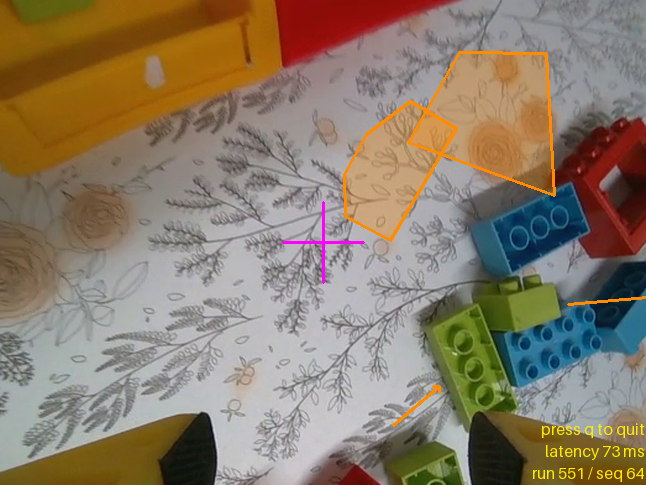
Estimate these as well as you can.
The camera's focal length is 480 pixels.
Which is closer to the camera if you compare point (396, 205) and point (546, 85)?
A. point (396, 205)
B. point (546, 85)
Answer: A.
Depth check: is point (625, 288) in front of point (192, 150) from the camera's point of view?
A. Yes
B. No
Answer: B.
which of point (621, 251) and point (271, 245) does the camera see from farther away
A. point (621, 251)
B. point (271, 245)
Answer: A.
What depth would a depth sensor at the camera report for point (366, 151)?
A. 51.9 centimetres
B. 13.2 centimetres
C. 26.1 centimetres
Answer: C.
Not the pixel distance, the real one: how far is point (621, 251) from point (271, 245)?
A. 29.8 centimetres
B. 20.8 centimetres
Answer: B.
